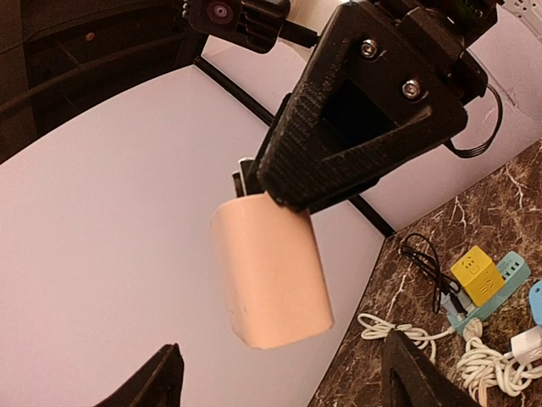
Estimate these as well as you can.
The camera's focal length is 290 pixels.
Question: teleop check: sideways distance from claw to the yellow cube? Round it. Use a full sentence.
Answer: The lateral shift required before the jaws line up with the yellow cube is 30 centimetres right.

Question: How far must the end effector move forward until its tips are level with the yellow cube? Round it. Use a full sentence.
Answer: Measured along the approach axis, the fingertips are short of the yellow cube by 20 centimetres.

